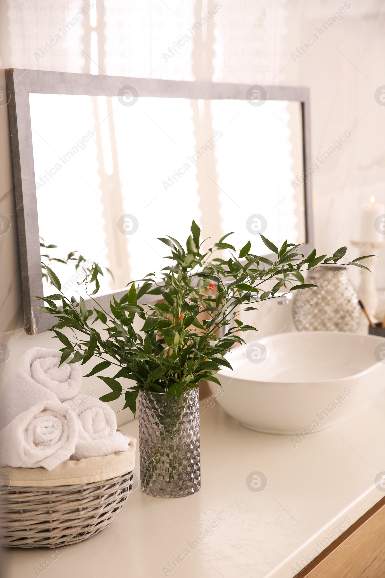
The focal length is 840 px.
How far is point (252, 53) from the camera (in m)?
2.401
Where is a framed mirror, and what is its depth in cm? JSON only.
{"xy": [149, 173], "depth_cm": 204.9}
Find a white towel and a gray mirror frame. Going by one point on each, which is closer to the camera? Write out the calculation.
White towel: at (96, 429), depth ≈ 158.2 cm
Gray mirror frame: at (105, 89), depth ≈ 189.9 cm
Compare the depths: 158.2 < 189.9
Closer: white towel
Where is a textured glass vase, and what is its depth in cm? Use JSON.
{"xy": [169, 444], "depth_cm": 169.0}
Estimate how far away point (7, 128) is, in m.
1.718
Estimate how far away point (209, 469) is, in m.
1.835
